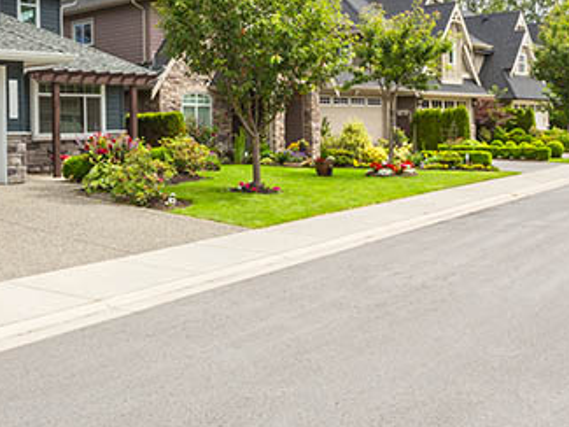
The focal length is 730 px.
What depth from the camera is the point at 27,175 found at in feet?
62.6

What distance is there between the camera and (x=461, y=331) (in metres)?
6.63

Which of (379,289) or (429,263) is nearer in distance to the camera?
(379,289)

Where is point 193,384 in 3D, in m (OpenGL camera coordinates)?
(-0.65, -1.18, -5.24)

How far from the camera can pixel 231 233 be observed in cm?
1201

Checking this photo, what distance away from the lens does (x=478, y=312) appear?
730 centimetres

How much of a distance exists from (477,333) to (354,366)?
145 centimetres

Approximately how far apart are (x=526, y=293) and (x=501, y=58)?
123 ft

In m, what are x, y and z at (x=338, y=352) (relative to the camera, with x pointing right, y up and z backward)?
(0.41, -1.08, -5.98)

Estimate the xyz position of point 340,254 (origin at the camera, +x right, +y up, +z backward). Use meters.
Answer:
(0.76, -0.55, -10.48)

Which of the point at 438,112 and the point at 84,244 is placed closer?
the point at 84,244

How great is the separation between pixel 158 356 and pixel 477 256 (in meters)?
5.71

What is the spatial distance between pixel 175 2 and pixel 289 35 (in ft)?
8.83

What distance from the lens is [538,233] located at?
12371 mm

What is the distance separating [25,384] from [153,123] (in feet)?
57.9

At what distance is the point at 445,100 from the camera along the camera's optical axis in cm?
3745

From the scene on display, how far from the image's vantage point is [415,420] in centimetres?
469

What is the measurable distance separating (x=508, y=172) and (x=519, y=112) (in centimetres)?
1599

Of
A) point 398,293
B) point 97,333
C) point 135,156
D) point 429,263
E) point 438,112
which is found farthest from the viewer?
point 438,112

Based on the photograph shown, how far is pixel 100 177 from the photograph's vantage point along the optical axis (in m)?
15.6

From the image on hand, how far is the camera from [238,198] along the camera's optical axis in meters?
16.0

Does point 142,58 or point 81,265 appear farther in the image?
point 142,58

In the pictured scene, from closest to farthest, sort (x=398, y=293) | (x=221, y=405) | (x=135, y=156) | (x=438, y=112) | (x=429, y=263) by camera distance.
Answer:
1. (x=221, y=405)
2. (x=398, y=293)
3. (x=429, y=263)
4. (x=135, y=156)
5. (x=438, y=112)
